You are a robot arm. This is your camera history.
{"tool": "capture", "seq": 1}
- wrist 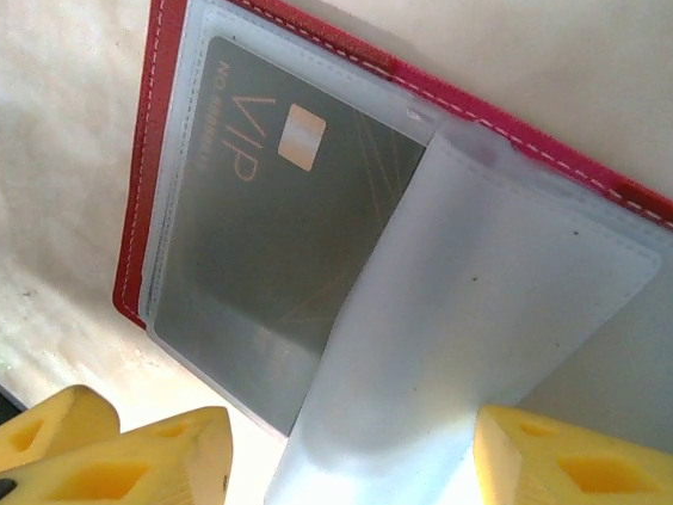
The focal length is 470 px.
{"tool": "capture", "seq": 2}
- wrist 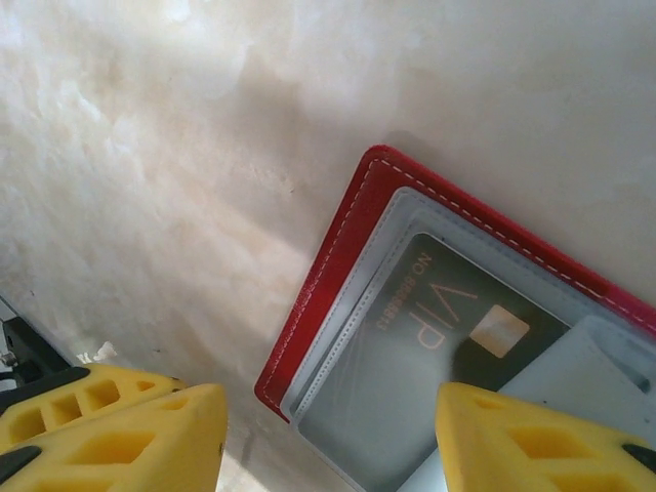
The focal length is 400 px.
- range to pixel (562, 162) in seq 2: 7.9 cm
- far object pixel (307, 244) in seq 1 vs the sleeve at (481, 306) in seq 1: pixel (307, 244) in seq 1
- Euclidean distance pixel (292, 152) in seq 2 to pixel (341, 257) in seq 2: 3.3 cm
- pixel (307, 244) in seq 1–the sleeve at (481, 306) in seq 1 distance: 3.9 cm
